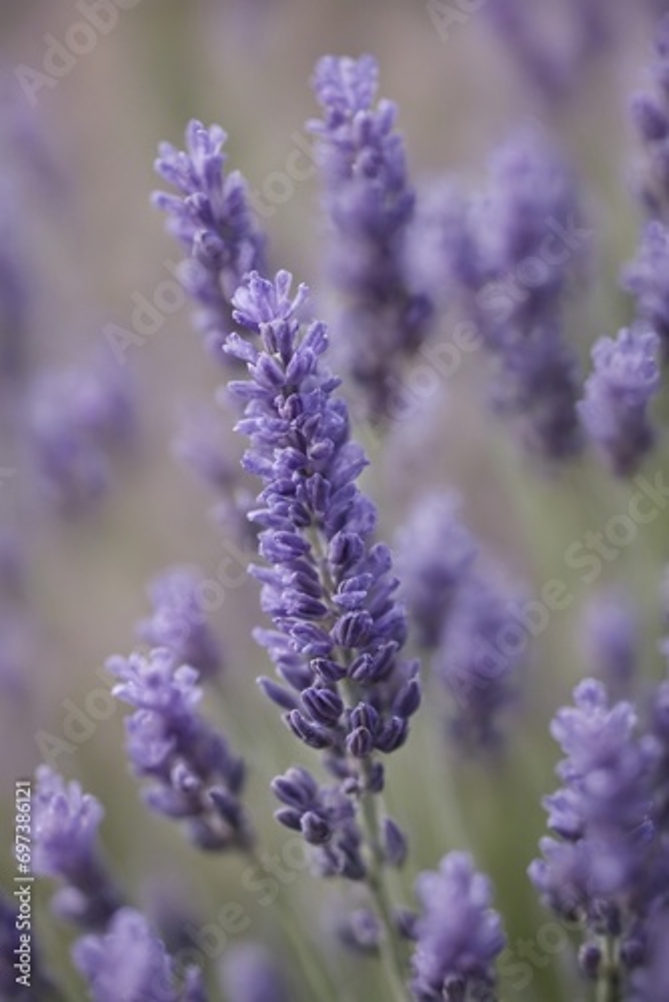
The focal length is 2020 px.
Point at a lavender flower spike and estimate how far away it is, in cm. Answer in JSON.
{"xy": [323, 592], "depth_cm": 20.9}
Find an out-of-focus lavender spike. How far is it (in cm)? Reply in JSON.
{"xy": [369, 225], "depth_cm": 25.1}
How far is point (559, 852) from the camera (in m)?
0.212
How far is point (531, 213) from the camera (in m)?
0.266
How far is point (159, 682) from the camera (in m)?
0.220
